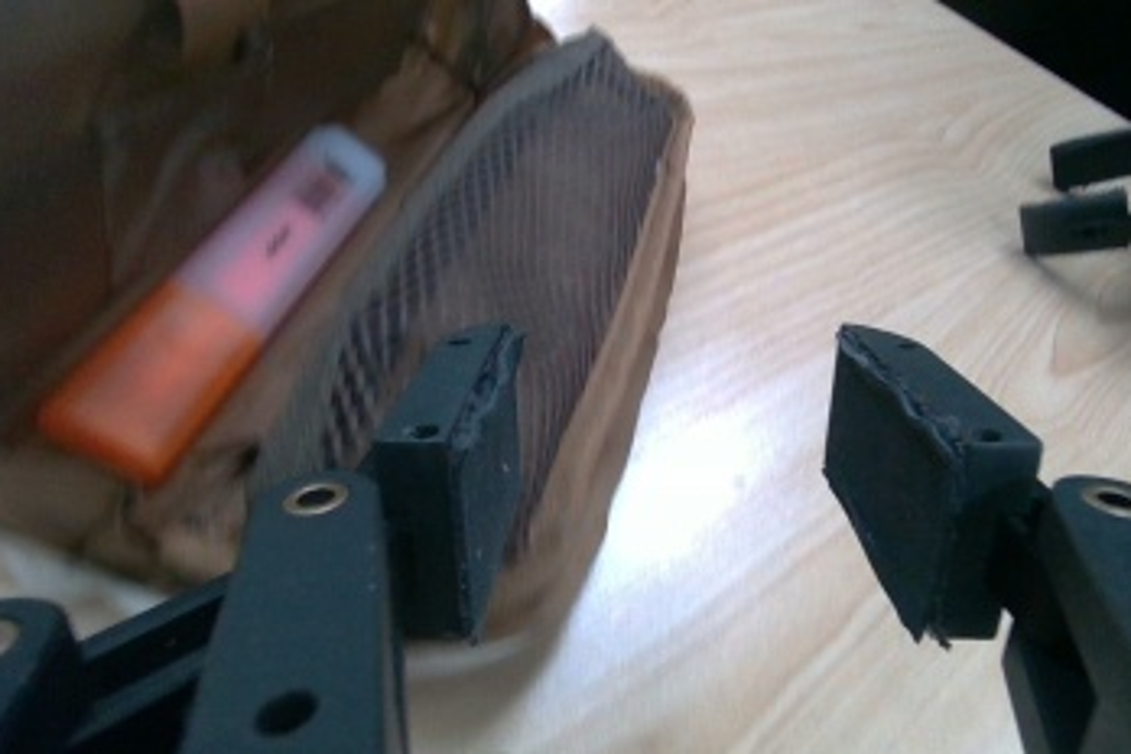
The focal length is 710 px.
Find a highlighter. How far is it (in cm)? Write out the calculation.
Location: (219, 307)
Opposite edges: (180, 270), (265, 340)
Size in the image = √((265 − 180)² + (340 − 270)²) = 110 px
Real size ≈ 2.5 cm
Distance from the camera = focal length × real size / size in the image = 710 × 2.5 / 110 = 16.1 cm
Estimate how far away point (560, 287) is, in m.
0.175
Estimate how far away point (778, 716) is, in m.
0.161
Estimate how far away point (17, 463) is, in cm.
14.3
